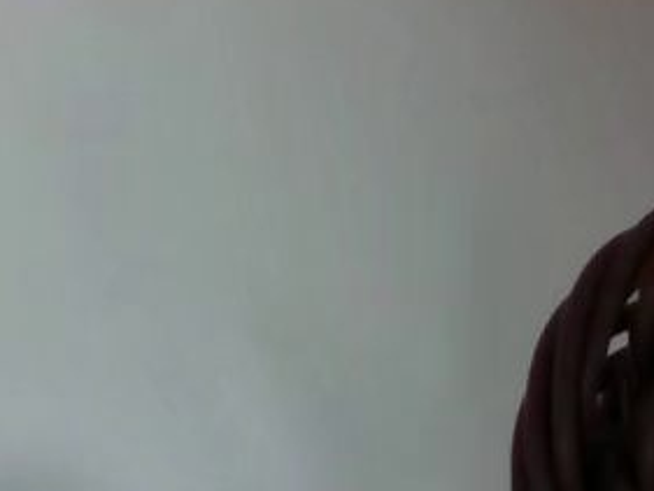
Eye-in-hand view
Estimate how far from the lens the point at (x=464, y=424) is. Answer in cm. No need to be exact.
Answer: 25
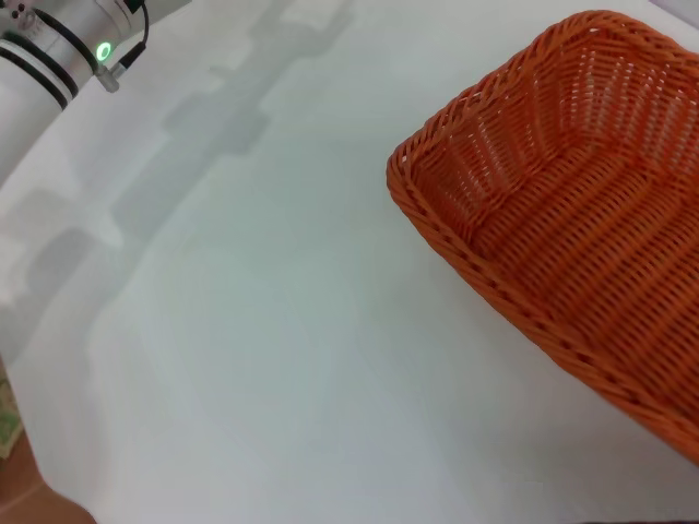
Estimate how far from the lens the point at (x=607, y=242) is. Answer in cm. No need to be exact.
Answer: 45
